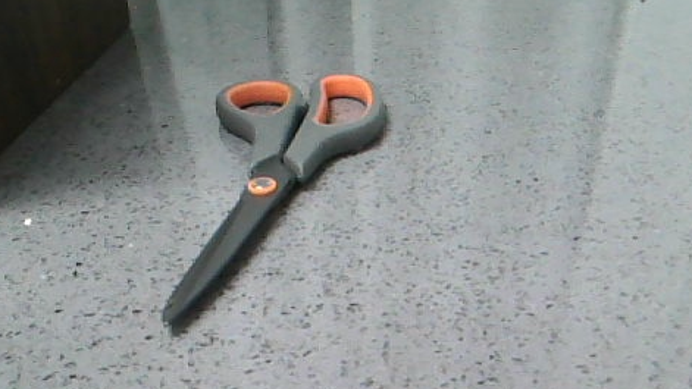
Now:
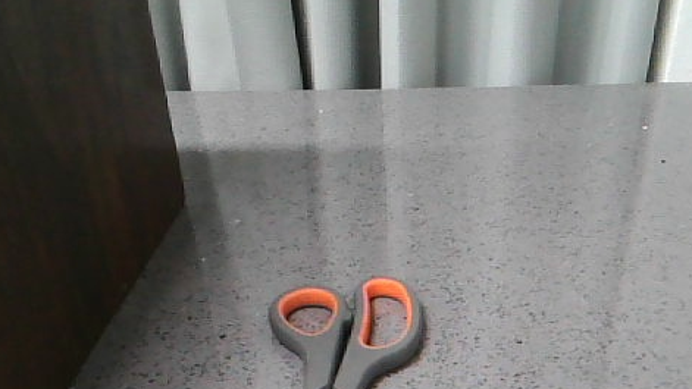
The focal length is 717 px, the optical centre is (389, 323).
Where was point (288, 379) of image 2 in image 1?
[235, 159]
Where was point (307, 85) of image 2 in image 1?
out of view
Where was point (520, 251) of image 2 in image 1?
[492, 65]
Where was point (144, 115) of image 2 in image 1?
out of view
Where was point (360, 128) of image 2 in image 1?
out of view
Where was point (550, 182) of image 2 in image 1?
[524, 14]
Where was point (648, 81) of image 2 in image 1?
out of view
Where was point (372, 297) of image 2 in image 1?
[330, 95]
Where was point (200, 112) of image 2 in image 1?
out of view
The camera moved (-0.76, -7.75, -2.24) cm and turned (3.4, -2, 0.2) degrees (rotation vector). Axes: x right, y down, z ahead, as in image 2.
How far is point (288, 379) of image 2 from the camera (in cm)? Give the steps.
Match in image 1: (235, 159)
Lens distortion: small
Without the rotation = (235, 159) rotated by (-3.4, 2, -0.2) degrees = (262, 205)
Disparity in y = 205 − 379 = -174 px
Pixels from centre = 205 − 323 = -118 px
Depth = (focal length × move down − pixels from centre × move ahead) ÷ disparity = (717 × (-7.75) − (-118) × (-2.24)) ÷ (-174) = (-5556.75 − 264.32) ÷ (-174) = -5821.07 ÷ (-174) = 33.5 cm
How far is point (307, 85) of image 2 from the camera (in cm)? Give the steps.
Match in image 1: out of view, so can't triangulate
Depth ≈ 71.3 cm
